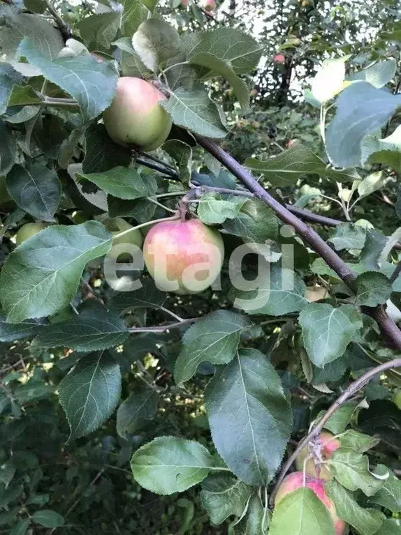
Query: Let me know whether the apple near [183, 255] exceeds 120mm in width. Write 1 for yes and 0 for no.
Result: 0
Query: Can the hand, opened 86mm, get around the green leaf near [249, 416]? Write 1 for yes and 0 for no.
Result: 1
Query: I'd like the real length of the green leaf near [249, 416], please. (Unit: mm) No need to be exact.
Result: Roughly 101mm.
